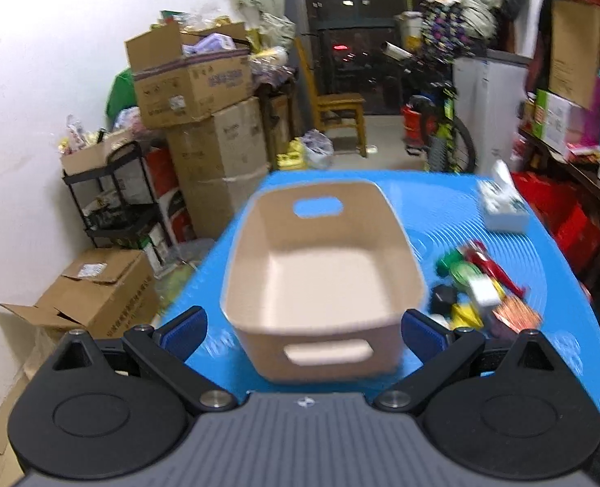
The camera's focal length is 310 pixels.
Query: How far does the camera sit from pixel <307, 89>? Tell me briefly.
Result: The camera sees pixel <307, 89> at a depth of 199.8 cm.
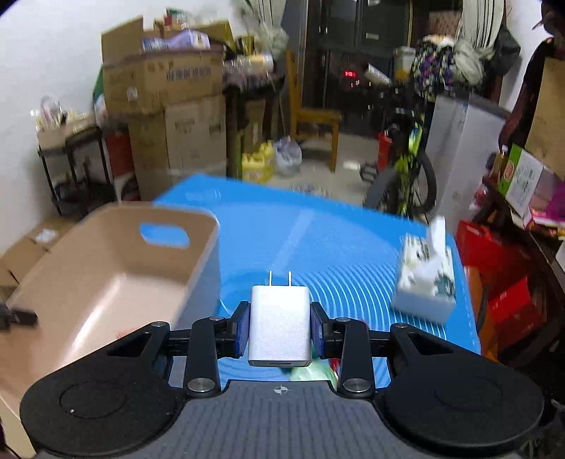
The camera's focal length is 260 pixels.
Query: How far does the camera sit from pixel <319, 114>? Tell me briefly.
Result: The camera sees pixel <319, 114> at a depth of 175.6 cm.
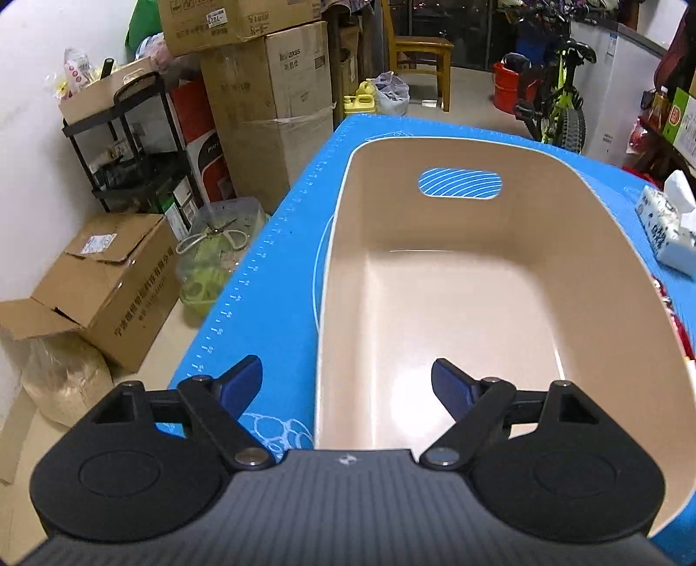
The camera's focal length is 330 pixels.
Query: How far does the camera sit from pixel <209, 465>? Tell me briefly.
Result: The camera sees pixel <209, 465> at a depth of 5.2 cm.
